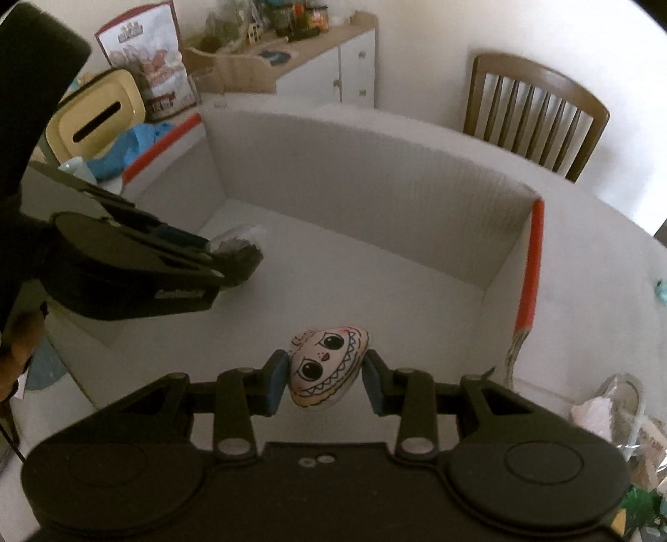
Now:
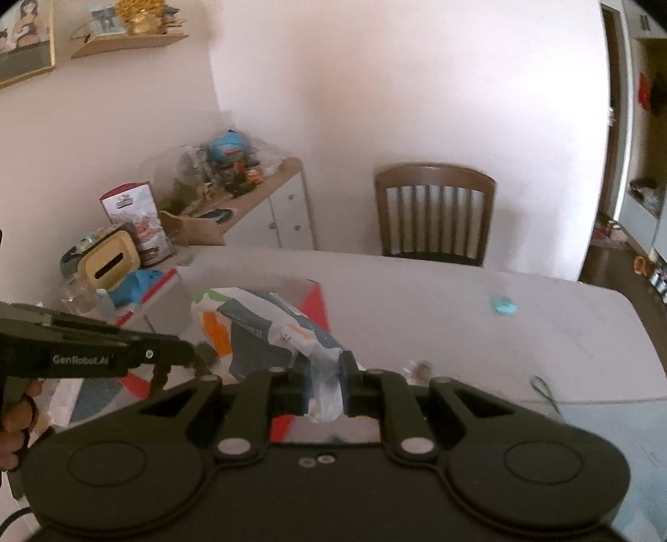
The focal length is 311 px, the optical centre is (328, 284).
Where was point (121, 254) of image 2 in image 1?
[117, 104]
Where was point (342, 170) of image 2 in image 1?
[429, 40]
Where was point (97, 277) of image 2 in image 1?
[76, 140]
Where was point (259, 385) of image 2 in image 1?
on the gripper
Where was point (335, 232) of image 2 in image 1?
[404, 108]
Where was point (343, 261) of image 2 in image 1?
[475, 150]
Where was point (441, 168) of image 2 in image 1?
[554, 74]
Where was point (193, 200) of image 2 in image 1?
[233, 40]
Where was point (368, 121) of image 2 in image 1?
out of view
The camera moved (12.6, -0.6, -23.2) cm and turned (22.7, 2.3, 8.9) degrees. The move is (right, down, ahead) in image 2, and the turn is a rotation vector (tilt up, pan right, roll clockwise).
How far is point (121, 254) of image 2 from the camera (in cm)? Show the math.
Same point in image 1: (117, 104)
Lens distortion: too large to triangulate
Estimated depth ~ 64.1 cm
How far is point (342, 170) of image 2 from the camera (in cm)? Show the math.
Same point in image 1: (429, 40)
Lens distortion: too large to triangulate
Estimated depth ~ 119.2 cm
